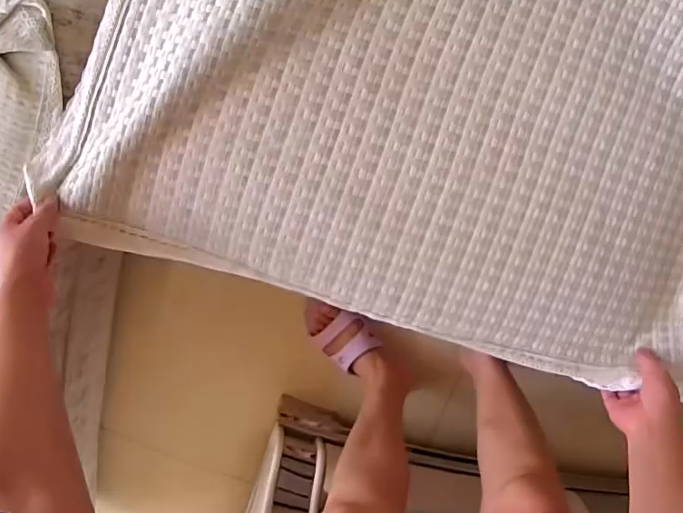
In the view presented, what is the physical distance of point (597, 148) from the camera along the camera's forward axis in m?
0.526

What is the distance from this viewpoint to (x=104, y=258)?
84.5 centimetres

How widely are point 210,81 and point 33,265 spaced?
23.3 cm

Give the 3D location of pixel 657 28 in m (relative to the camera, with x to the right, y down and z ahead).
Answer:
(0.326, -0.234, 0.479)

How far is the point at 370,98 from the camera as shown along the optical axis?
1.662 ft

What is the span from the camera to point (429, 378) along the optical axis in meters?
1.097

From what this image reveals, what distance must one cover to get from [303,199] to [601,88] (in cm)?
32.2

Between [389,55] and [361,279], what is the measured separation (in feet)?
0.729

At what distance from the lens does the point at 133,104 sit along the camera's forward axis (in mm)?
495

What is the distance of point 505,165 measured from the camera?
1.737 ft

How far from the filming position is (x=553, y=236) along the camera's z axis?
54.5 centimetres

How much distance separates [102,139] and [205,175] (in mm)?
113

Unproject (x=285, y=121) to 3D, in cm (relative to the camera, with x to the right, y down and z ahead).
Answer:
(-5.4, -12.4, 51.2)

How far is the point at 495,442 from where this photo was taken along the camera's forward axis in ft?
2.558

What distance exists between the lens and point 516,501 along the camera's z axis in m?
0.631

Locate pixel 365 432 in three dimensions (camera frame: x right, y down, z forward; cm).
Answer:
(3.0, 27.5, 84.6)

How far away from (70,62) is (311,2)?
27.8cm
